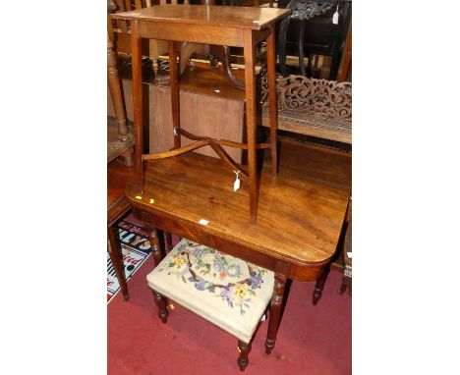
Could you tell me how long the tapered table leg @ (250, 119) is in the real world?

Around 61 centimetres.

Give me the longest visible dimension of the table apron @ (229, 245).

Around 73 centimetres.

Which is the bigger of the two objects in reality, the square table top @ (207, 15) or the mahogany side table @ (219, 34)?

The mahogany side table.

